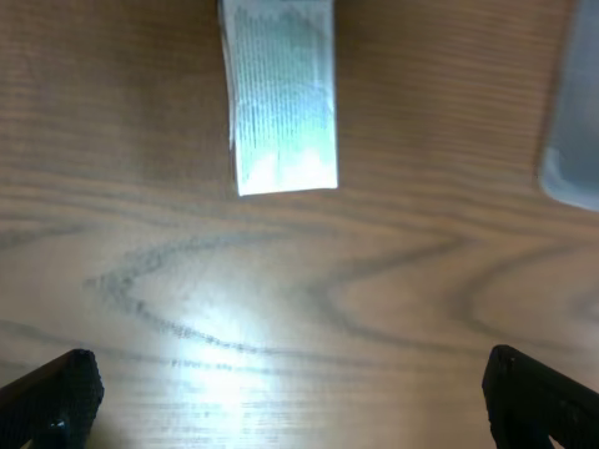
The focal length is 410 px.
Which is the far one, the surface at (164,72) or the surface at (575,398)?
The surface at (164,72).

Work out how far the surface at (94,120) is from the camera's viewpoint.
Around 18.8 centimeters.

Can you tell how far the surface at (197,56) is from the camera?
Around 19.2 centimeters.

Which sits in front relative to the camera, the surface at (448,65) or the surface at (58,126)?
The surface at (58,126).

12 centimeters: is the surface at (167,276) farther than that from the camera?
Yes.

